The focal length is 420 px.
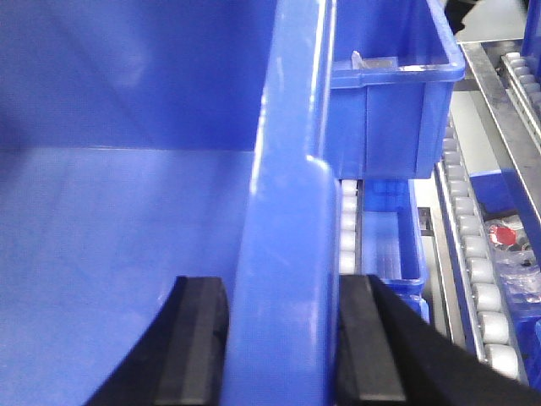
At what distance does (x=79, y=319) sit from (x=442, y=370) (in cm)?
25.8

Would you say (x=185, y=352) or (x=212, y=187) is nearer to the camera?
(x=185, y=352)

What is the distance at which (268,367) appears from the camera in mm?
82

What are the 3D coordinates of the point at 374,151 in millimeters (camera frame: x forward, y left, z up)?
(548, -136, 51)

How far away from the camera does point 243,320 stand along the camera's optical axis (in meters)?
0.087

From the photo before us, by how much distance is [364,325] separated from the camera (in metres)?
0.094

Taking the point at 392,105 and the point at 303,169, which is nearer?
the point at 303,169

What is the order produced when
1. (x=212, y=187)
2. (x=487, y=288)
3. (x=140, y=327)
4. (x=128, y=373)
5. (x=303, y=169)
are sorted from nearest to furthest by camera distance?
(x=128, y=373) → (x=303, y=169) → (x=140, y=327) → (x=212, y=187) → (x=487, y=288)

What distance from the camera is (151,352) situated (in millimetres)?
85

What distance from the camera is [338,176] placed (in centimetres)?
59.6

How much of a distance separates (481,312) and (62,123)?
43.0 cm

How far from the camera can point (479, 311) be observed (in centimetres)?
44.2

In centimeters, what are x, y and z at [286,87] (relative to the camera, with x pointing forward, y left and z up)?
(11.5, -0.4, 2.8)

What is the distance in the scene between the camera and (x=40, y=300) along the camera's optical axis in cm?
28.5

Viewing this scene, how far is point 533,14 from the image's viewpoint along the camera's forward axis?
0.759 meters

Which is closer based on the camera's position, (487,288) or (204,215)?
(204,215)

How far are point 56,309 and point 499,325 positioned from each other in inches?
15.64

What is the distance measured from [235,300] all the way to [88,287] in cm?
22.9

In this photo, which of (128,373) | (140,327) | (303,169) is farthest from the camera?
(140,327)

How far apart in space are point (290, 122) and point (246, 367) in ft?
0.201

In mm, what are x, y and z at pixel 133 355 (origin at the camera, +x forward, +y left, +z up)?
(84, 27, -33)

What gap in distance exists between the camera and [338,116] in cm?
50.1

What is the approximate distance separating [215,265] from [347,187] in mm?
364
